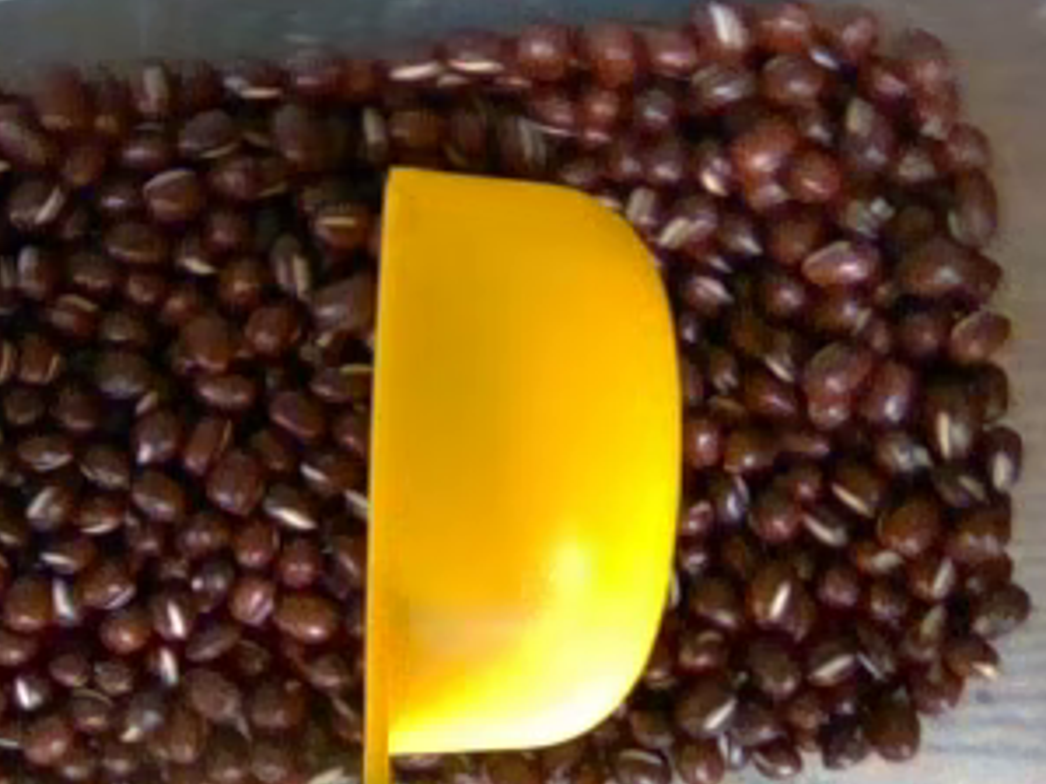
Q: What's the depth of the yellow scoop in this frame, in millimeters?
A: Maybe 109 millimeters.
Q: Longest visible extent of the yellow scoop, in millimeters?
A: I'd guess 58 millimeters.
